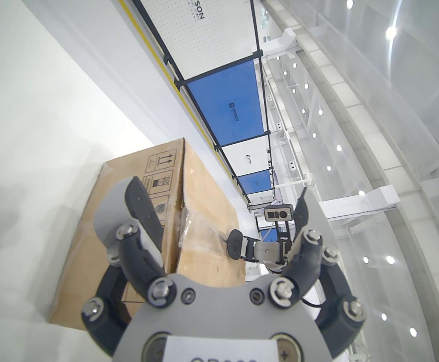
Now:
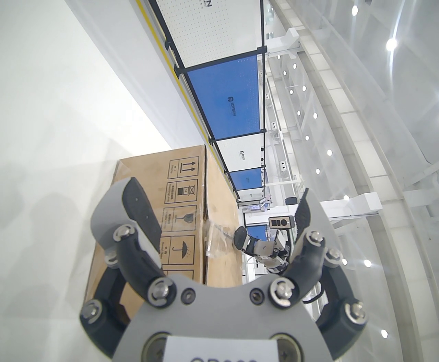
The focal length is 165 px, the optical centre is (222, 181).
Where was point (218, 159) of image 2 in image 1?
[225, 164]
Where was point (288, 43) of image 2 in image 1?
[286, 44]
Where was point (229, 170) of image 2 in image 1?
[237, 174]
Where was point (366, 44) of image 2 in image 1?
[364, 35]
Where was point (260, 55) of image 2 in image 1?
[256, 59]
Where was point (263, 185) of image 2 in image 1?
[273, 187]
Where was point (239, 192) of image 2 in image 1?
[249, 195]
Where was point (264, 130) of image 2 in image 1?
[268, 132]
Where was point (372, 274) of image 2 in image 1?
[396, 270]
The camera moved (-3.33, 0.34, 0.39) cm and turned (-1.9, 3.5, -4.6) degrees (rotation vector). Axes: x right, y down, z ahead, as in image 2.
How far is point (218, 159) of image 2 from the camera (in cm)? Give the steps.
Same point in image 1: (225, 164)
Lens distortion: small
With the camera's turn undone = (225, 164) rotated by (1.9, -3.5, 4.6) degrees = (216, 158)
Disparity in x = 216 - 218 = -2 px, too small to triangulate
Estimated depth ≈ 369.9 cm
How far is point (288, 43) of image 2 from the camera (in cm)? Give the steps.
Same point in image 1: (286, 44)
Lens distortion: too large to triangulate
Estimated depth ≈ 641.1 cm
